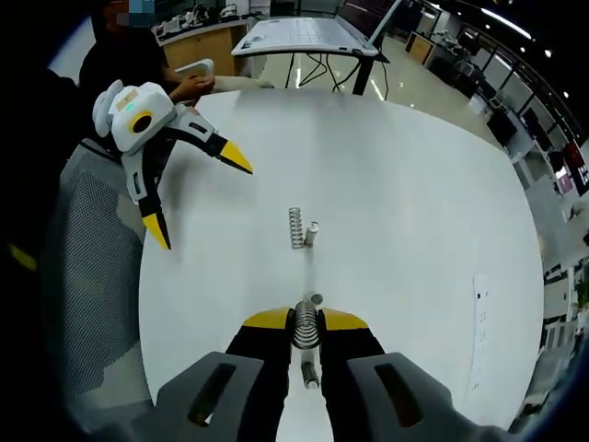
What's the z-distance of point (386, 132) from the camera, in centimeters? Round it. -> 35 cm
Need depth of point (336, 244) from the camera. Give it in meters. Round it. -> 0.25 m
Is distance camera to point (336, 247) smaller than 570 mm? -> yes
